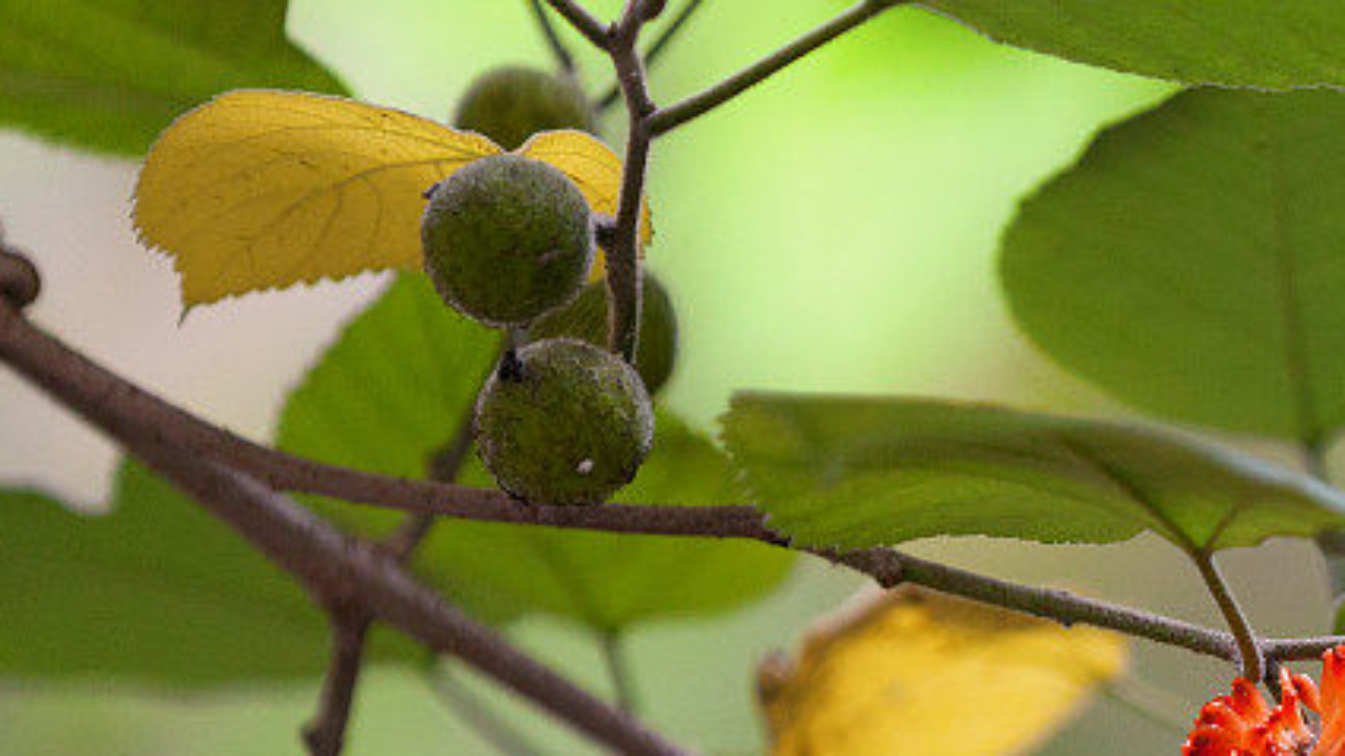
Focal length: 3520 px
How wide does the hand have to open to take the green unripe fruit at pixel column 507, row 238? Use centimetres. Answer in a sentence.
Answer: I'd put it at 1.5cm.
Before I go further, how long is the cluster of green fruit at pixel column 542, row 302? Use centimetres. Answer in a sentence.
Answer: I'd say 4.0cm.
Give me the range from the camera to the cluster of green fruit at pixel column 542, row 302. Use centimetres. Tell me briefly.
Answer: Close to 32.3cm.
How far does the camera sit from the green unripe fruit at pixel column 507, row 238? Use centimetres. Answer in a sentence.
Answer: The camera is 31.8cm from the green unripe fruit at pixel column 507, row 238.
